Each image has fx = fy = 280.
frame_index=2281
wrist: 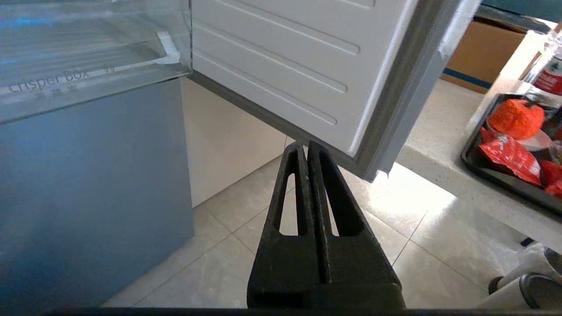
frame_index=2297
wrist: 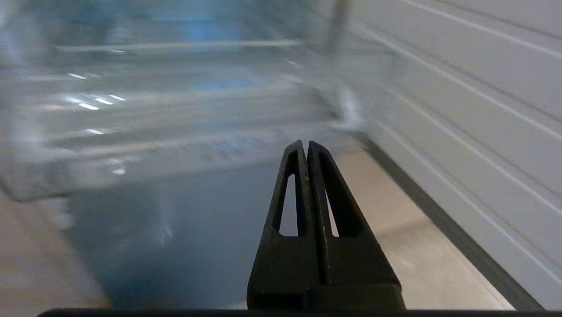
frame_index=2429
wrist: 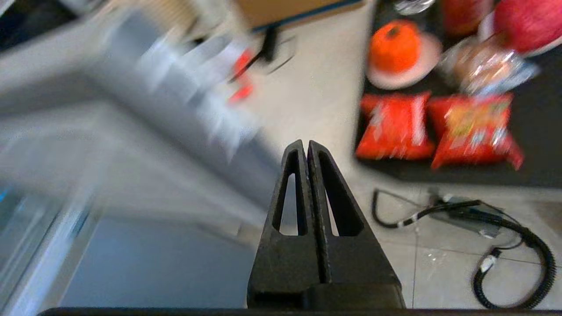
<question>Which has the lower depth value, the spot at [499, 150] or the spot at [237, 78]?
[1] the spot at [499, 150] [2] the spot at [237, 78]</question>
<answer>1</answer>
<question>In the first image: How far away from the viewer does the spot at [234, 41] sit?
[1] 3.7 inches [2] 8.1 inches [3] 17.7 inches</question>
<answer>3</answer>
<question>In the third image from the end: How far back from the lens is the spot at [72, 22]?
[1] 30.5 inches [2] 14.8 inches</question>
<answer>2</answer>
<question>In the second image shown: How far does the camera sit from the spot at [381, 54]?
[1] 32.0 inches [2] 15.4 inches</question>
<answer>2</answer>
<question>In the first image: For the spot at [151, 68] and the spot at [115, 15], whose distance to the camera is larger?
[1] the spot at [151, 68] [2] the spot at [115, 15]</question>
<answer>1</answer>
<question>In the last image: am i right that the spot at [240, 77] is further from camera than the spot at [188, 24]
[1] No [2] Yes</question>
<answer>1</answer>
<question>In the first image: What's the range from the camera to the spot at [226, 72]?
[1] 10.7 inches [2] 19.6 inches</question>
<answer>2</answer>
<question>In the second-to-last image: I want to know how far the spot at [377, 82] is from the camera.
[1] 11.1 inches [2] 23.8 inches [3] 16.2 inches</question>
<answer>3</answer>
